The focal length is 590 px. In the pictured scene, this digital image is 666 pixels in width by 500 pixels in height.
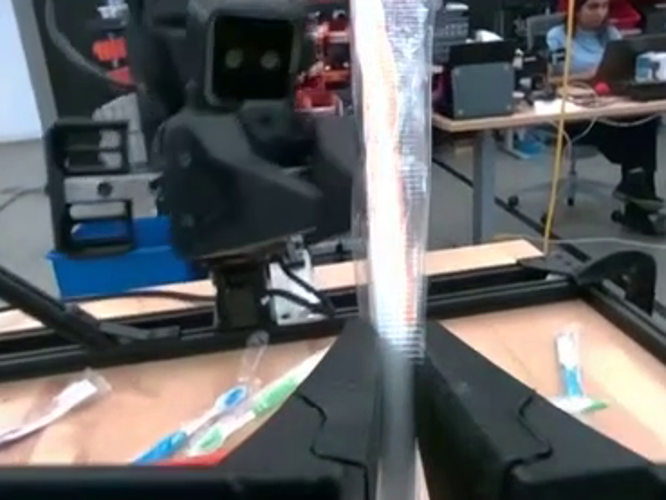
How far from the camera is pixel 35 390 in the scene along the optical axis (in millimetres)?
544

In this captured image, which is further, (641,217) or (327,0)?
(641,217)

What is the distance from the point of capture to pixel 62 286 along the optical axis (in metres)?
2.09

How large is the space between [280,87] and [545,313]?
0.43 meters

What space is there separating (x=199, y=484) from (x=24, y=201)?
4.59 metres

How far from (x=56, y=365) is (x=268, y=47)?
1.408 feet

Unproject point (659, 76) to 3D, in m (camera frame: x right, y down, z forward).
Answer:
(1.376, -0.730, 2.425)

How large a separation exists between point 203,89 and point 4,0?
17.225ft

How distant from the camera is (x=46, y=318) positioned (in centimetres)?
54.9

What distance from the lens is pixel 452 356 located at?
8.6cm

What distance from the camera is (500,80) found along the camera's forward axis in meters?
2.10

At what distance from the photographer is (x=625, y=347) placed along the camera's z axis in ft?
1.76

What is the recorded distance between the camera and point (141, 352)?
1.877 ft

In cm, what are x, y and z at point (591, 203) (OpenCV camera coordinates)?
(149.6, -27.3, 335.9)

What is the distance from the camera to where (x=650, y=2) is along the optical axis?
152.62 inches

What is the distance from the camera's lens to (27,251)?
3186 mm

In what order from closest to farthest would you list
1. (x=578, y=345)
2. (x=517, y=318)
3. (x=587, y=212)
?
1. (x=578, y=345)
2. (x=517, y=318)
3. (x=587, y=212)

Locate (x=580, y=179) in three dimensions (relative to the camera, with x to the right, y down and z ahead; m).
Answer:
(1.485, -0.423, 3.481)

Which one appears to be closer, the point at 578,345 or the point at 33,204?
the point at 578,345

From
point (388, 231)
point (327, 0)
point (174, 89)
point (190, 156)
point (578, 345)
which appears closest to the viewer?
point (388, 231)

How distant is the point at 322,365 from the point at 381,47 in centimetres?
5.9

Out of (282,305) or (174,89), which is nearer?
(174,89)
